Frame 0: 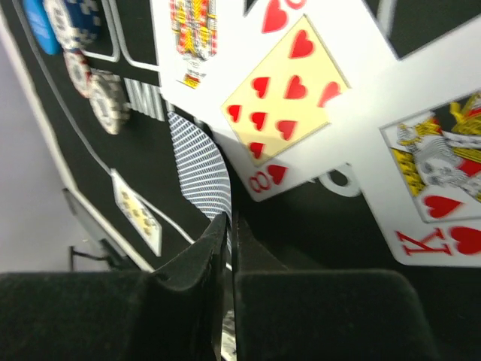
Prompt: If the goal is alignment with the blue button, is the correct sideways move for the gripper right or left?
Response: Left

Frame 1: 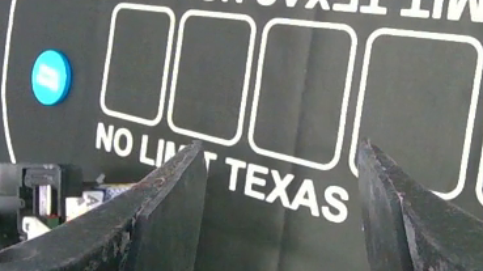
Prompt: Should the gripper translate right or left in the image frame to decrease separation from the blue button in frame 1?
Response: Left

